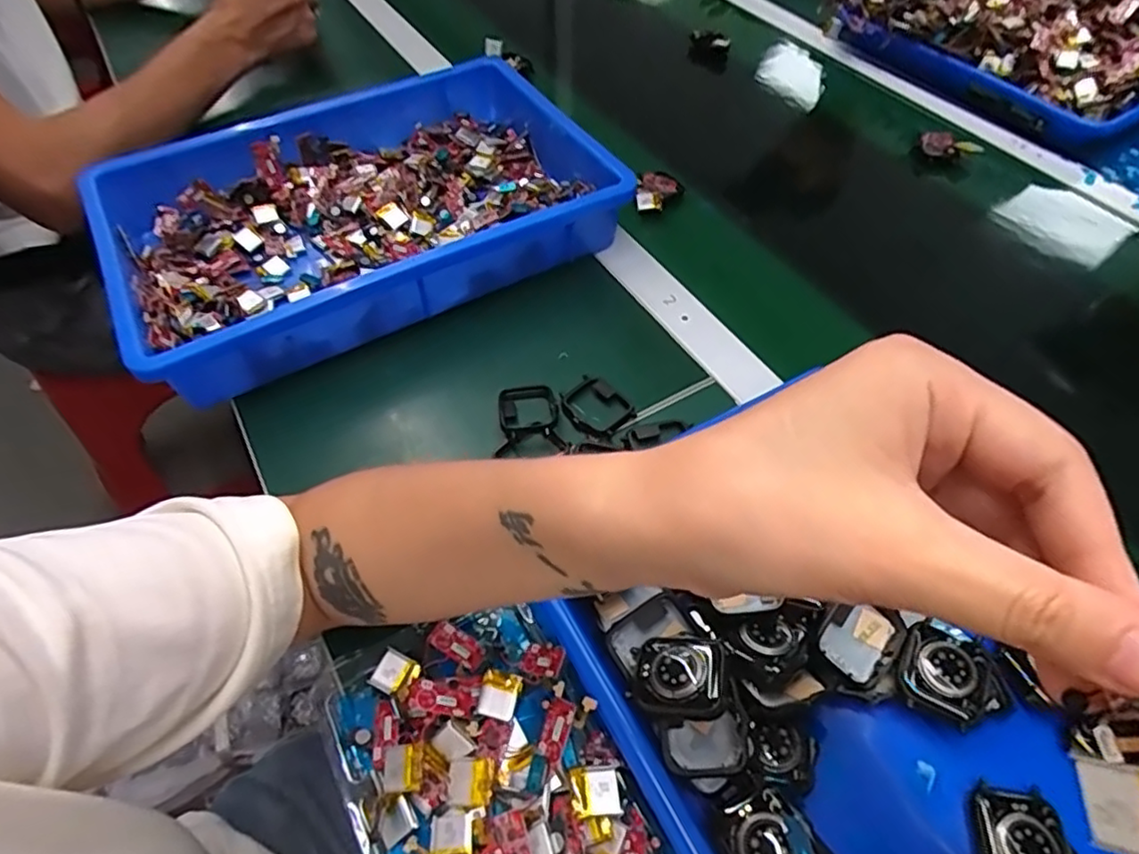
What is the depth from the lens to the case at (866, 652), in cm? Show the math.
Opposite edges: (816, 643), (902, 643)
Physical span across the line of sight: about 4.1 cm
Span in the image = 902 - 816 = 86 px
Focal length: about 640 px
Distance from the camera = focal length * physical span / span in the image = 640 * 4.1 / 86 = 30.5 cm
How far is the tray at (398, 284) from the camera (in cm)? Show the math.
Opposite edges: (110, 319), (626, 165)
Physical span across the line of sight: about 42.9 cm
Span in the image = sqrt((626 - 110)^2 + (319 - 165)^2) = 538 px
Distance from the camera = focal length * physical span / span in the image = 640 * 42.9 / 538 = 51.0 cm
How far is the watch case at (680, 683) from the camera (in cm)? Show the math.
Opposite edges: (631, 683), (728, 683)
Physical span across the line of sight: about 4.3 cm
Span in the image = 728 - 631 = 97 px
Distance from the camera = focal length * physical span / span in the image = 640 * 4.3 / 97 = 28.4 cm
